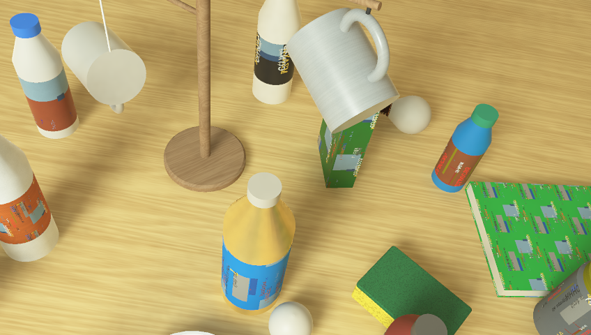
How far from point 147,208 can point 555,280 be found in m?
0.518

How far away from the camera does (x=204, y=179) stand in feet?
2.231

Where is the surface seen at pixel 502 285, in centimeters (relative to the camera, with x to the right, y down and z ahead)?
(25.2, 14.3, 63.2)

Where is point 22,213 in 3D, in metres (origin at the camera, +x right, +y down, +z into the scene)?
(-0.279, 0.047, 0.532)

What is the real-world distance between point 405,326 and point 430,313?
0.104 metres

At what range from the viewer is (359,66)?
1.431 ft

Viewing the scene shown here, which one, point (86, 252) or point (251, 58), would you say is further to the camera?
point (251, 58)

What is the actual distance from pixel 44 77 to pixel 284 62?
311 mm

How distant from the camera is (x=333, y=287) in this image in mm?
623

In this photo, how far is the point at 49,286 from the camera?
58.0cm

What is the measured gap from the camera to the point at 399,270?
609mm

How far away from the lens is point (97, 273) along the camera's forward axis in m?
0.596

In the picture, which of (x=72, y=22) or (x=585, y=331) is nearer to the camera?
(x=585, y=331)

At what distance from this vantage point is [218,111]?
778 mm

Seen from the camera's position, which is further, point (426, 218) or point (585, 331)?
point (426, 218)

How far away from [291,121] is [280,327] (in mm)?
338

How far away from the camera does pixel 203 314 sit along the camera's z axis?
0.582 m
